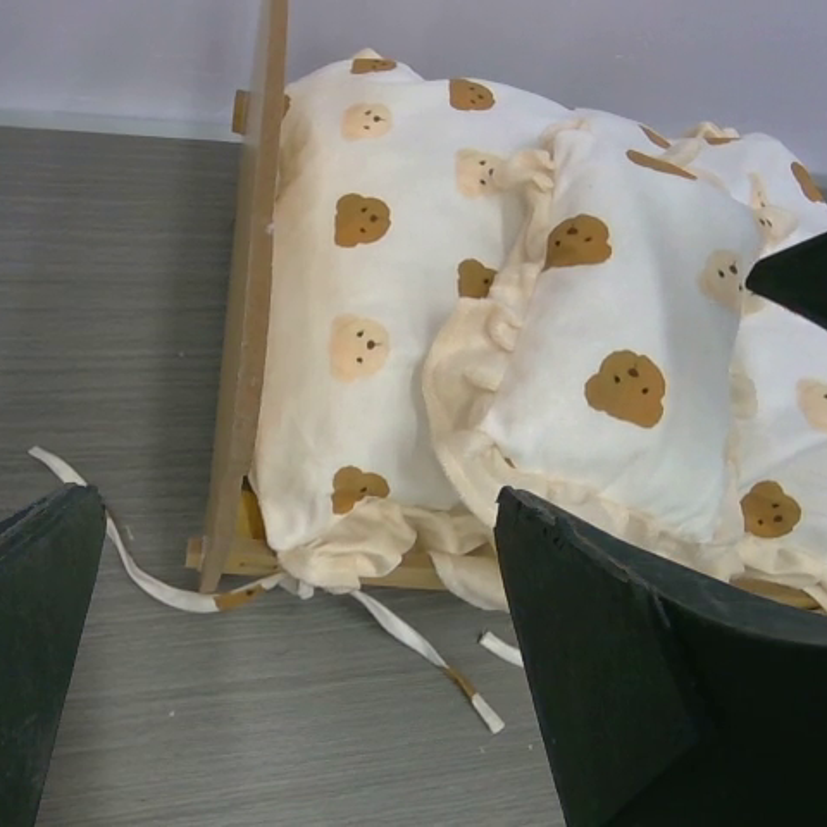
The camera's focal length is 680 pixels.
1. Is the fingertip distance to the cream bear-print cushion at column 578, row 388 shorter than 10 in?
Yes
